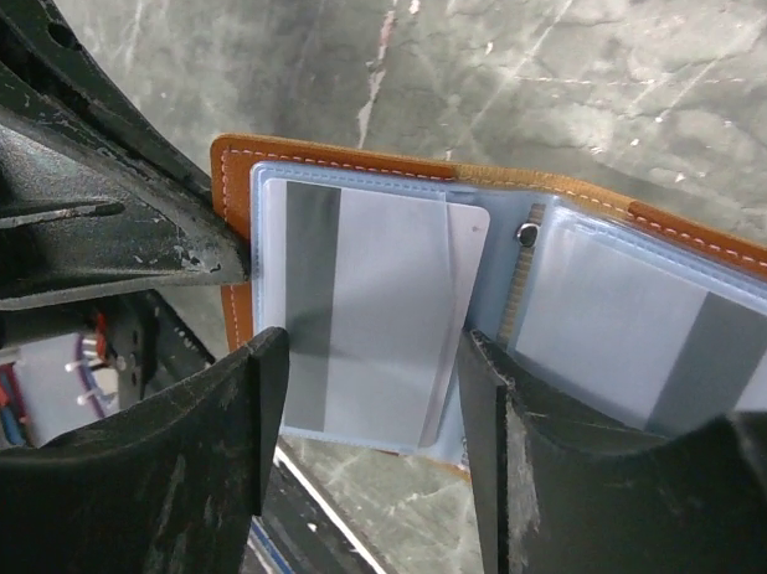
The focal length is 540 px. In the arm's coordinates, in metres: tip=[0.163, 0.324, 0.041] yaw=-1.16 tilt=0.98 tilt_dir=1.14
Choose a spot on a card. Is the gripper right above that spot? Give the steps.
Card: at (379, 264)
Where the gripper would land: (372, 341)
Gap right in the picture ≈ 0.009 m
Gap up in the picture ≈ 0.023 m
Picture right, in the arm's axes = (cos(yaw), sin(yaw)) = (cos(-1.16), sin(-1.16)) = (0.399, -0.917)
Picture up, in the arm's axes = (-sin(yaw), cos(yaw)) = (0.917, 0.399)
Move = gap right × picture right + gap up × picture up = 0.009 × (0.399, -0.917) + 0.023 × (0.917, 0.399) = (0.025, 0.001) m
Goal = tip + move = (0.163, 0.324) + (0.025, 0.001) = (0.188, 0.325) m
Length of the move = √(0.025² + 0.001²) = 0.025 m
Lined up (within 0.02 m)? 0.025 ≥ 0.02, so no
